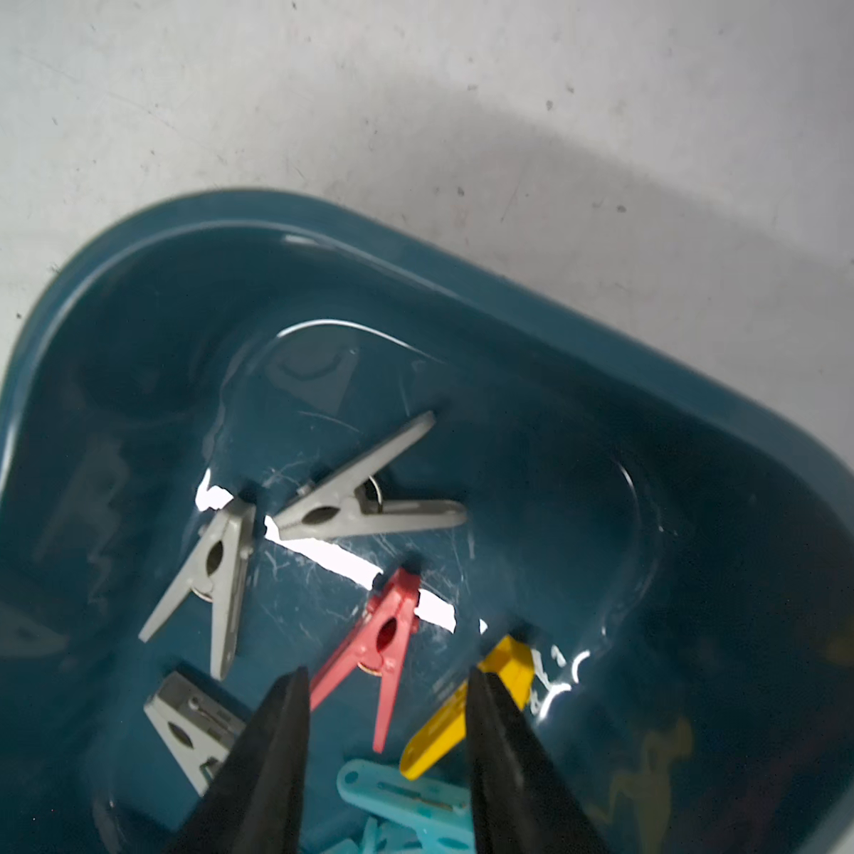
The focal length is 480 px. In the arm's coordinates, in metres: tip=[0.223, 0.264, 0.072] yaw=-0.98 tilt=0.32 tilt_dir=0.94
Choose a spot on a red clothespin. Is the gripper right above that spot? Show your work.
Red clothespin: at (373, 647)
Spot straight below the gripper: (412, 575)
Gap right in the picture: about -0.011 m
Gap up in the picture: about -0.020 m
Picture right, in the arm's axes = (cos(yaw), sin(yaw)) = (cos(-0.98), sin(-0.98)) = (0.557, -0.830)
Picture up, in the arm's axes = (-sin(yaw), cos(yaw)) = (0.830, 0.557)
Move = gap right * picture right + gap up * picture up = -0.011 * (0.557, -0.830) + (-0.020) * (0.830, 0.557) = (-0.023, -0.002) m
Target = tip + move = (0.223, 0.264) + (-0.023, -0.002) = (0.200, 0.262) m
Distance to move = sqrt((-0.023)^2 + (-0.002)^2) = 0.023 m
Lined up (within 0.02 m)? 0.023 >= 0.02, so no
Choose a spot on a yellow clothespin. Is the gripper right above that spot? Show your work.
Yellow clothespin: at (450, 727)
Spot straight below the gripper: (412, 575)
Gap right in the picture: about 0.013 m
Gap up in the picture: about -0.046 m
Picture right, in the arm's axes = (cos(yaw), sin(yaw)) = (cos(-0.98), sin(-0.98)) = (0.557, -0.830)
Picture up, in the arm's axes = (-sin(yaw), cos(yaw)) = (0.830, 0.557)
Move = gap right * picture right + gap up * picture up = 0.013 * (0.557, -0.830) + (-0.046) * (0.830, 0.557) = (-0.031, -0.036) m
Target = tip + move = (0.223, 0.264) + (-0.031, -0.036) = (0.192, 0.228) m
Distance to move = sqrt((-0.031)^2 + (-0.036)^2) = 0.048 m
Lined up (within 0.02 m)? 0.048 >= 0.02, so no
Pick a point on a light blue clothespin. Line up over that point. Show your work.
Light blue clothespin: at (421, 805)
Spot straight below the gripper: (412, 575)
Gap right in the picture: about 0.004 m
Gap up in the picture: about -0.074 m
Picture right, in the arm's axes = (cos(yaw), sin(yaw)) = (cos(-0.98), sin(-0.98)) = (0.557, -0.830)
Picture up, in the arm's axes = (-sin(yaw), cos(yaw)) = (0.830, 0.557)
Move = gap right * picture right + gap up * picture up = 0.004 * (0.557, -0.830) + (-0.074) * (0.830, 0.557) = (-0.059, -0.045) m
Target = tip + move = (0.223, 0.264) + (-0.059, -0.045) = (0.164, 0.219) m
Distance to move = sqrt((-0.059)^2 + (-0.045)^2) = 0.074 m
Lined up before the move (within 0.02 m)? 0.074 >= 0.02, so no
